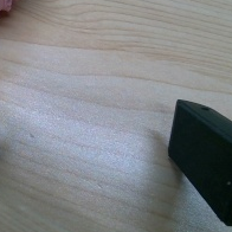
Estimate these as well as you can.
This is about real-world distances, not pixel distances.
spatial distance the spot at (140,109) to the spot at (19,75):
0.06 m
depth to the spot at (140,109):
0.12 m
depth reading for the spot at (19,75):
0.12 m
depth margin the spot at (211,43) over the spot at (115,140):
0.03 m
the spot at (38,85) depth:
0.11 m
